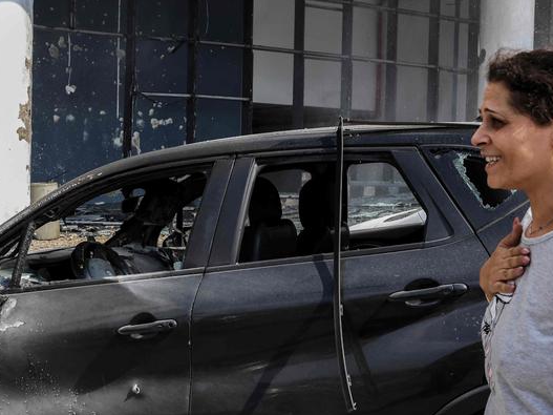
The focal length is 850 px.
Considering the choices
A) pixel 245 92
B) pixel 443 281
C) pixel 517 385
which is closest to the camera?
pixel 517 385

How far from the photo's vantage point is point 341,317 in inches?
124

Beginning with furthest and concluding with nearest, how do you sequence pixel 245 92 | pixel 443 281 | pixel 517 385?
pixel 245 92, pixel 443 281, pixel 517 385

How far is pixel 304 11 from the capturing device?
18.3 meters

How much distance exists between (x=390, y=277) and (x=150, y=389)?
106 cm

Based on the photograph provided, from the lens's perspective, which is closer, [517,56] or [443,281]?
[517,56]

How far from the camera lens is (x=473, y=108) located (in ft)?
61.2

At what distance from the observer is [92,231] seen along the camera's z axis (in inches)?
516

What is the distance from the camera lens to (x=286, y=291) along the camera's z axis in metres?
3.25

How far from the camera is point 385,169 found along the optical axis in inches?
137

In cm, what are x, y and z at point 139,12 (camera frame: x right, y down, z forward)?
(-260, -369, 1601)

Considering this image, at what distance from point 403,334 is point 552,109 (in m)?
1.52

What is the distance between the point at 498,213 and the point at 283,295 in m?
0.84

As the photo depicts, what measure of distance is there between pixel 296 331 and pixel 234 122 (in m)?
14.4

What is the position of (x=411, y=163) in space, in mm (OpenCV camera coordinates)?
(517, -168, 3346)

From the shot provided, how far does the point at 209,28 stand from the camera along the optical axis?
55.6 feet

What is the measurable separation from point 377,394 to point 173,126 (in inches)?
546

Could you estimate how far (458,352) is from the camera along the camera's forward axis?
9.89ft

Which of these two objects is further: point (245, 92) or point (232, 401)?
point (245, 92)

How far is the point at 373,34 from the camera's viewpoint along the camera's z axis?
65.4ft

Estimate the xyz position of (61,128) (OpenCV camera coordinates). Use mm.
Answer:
(-3896, -1430, 15152)

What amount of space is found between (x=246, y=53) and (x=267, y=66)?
74 cm

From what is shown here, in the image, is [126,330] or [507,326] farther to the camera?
[126,330]
